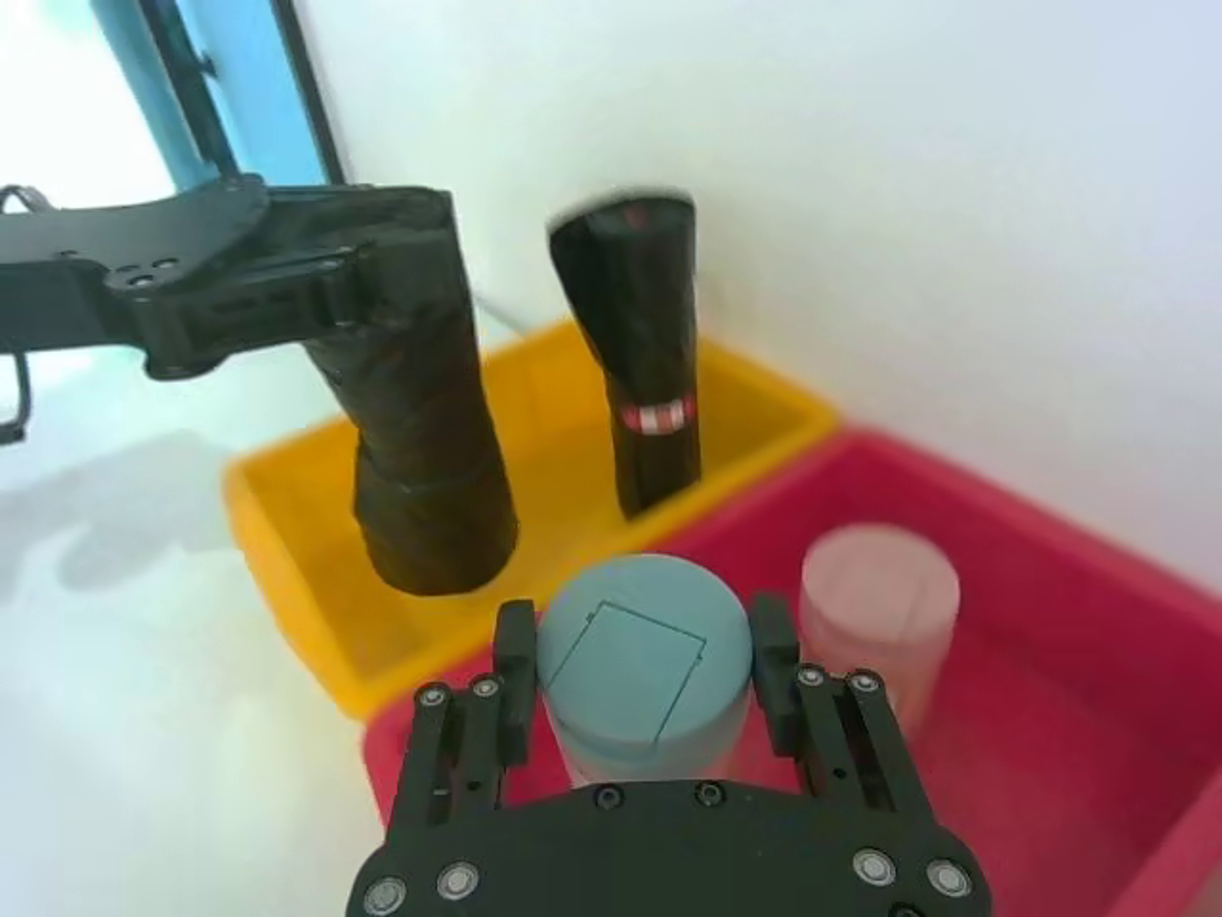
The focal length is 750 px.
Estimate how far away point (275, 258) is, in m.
0.193
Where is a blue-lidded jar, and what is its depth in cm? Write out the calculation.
Position in the image: (642, 658)
Edges: (539, 667), (751, 667)
Apparent size = 751 - 539 = 212 px
Real size ≈ 4.3 cm
Distance from the camera = focal length * real size / apparent size = 750 * 4.3 / 212 = 15.2 cm
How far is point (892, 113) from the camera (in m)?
0.271
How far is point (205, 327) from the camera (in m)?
0.185
